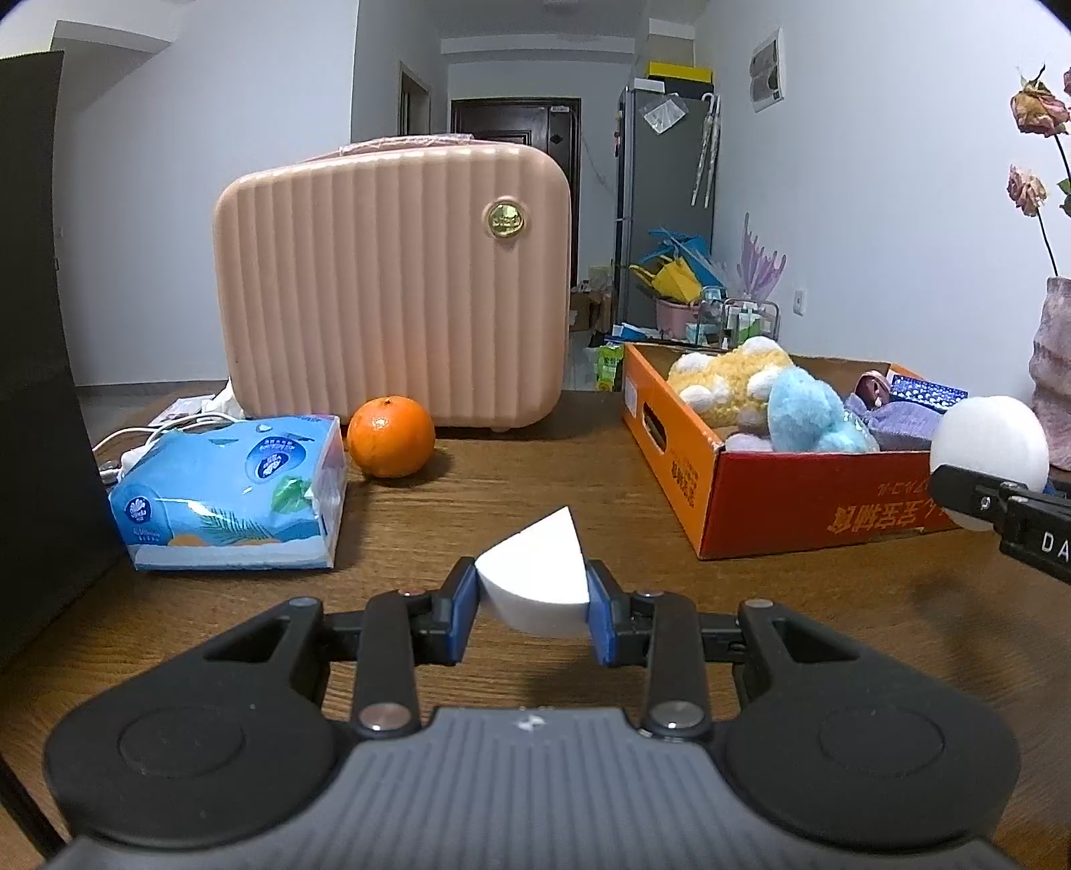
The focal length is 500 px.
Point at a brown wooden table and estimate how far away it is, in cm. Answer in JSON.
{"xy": [536, 482], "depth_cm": 34.9}
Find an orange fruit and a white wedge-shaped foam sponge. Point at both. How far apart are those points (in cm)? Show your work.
Orange fruit: at (390, 437), depth ~ 32.6 cm
White wedge-shaped foam sponge: at (533, 581), depth ~ 14.0 cm
Offset across the image ~ 10.6 cm
Depth offset = 32.6 - 14.0 = 18.6 cm
Distance = sqrt(offset across the image**2 + depth offset**2) = sqrt(10.6**2 + 18.6**2) = 21.4 cm
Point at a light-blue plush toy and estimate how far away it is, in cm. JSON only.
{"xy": [807, 411], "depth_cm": 25.5}
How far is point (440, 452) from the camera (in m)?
0.391
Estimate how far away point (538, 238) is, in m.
0.338
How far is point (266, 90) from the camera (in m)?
1.886
